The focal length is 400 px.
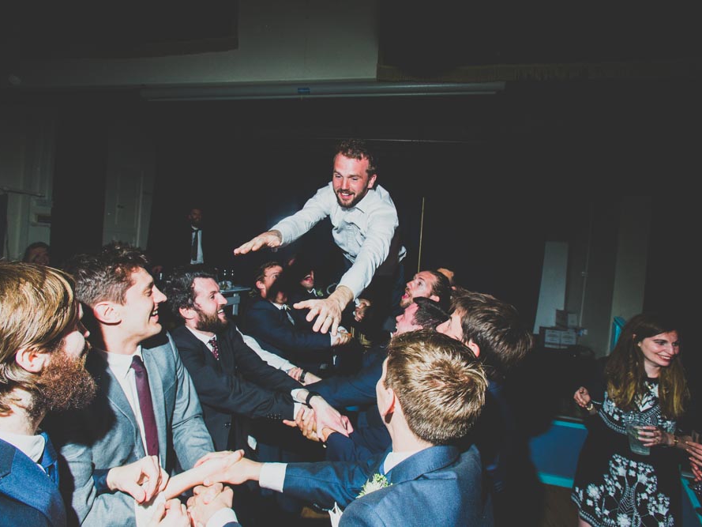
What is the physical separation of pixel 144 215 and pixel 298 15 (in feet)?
16.5

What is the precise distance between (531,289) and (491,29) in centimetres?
363

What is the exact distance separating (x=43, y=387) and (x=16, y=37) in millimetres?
6088

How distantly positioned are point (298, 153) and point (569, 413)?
4918mm

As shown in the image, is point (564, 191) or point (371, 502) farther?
point (564, 191)

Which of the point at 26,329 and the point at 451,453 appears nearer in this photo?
the point at 26,329

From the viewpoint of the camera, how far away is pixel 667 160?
16.0ft

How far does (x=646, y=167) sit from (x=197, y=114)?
642 cm

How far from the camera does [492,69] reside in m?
3.67

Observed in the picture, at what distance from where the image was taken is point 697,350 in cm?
433

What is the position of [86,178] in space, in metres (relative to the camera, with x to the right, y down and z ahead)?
(-4.00, -1.29, 5.91)

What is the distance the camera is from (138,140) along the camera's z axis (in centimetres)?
726

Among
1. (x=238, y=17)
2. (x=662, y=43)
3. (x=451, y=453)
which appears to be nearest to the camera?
(x=451, y=453)

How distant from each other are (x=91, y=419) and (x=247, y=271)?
5.84 meters

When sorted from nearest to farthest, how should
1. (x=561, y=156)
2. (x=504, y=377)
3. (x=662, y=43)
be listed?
(x=504, y=377)
(x=662, y=43)
(x=561, y=156)

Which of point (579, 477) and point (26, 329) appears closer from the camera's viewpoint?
point (26, 329)

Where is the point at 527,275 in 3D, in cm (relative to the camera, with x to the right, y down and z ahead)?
(261, 17, 588)

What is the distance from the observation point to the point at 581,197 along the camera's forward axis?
7238 millimetres

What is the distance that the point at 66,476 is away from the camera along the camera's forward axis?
4.19 ft

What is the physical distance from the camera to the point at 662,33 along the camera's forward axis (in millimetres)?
3375

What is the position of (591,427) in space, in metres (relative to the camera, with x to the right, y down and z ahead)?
(1.59, 1.09, 2.64)

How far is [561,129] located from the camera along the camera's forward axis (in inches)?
214

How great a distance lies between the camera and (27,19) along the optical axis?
481 cm
